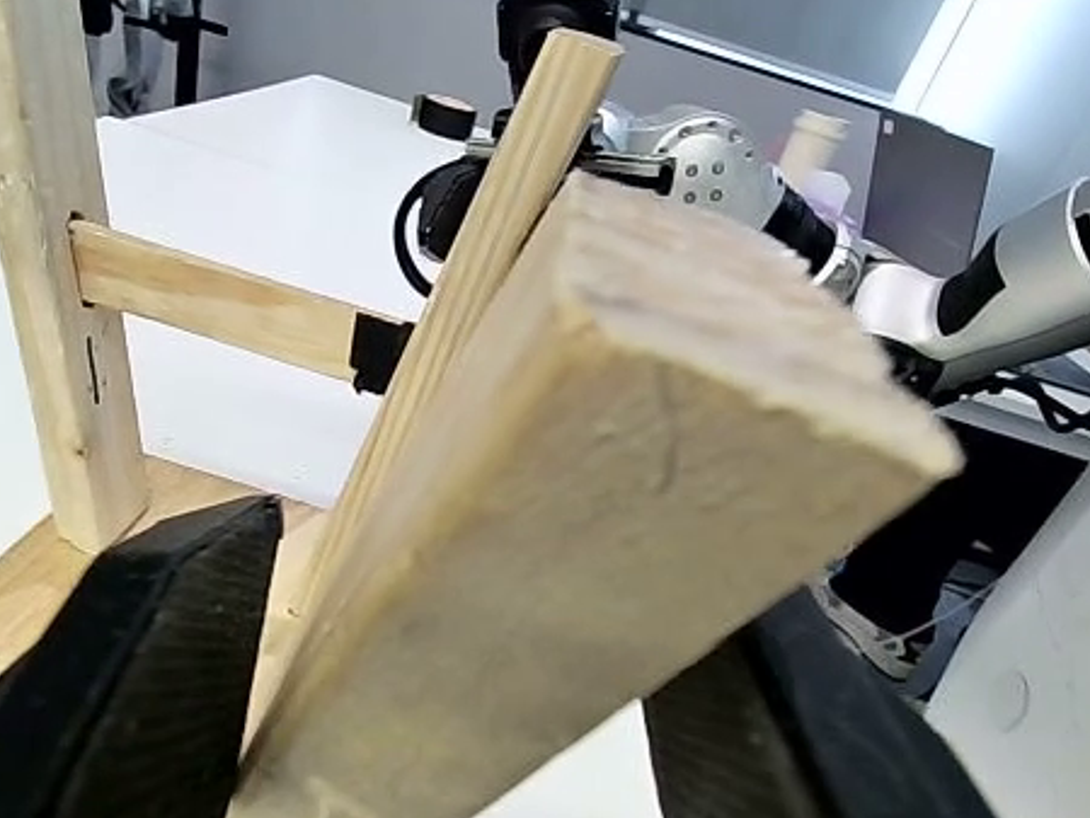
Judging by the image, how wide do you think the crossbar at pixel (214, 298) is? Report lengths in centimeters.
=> 2.8 centimeters.
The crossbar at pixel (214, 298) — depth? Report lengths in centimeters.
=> 25.7 centimeters.
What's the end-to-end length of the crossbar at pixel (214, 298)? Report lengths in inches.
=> 3.9 inches.
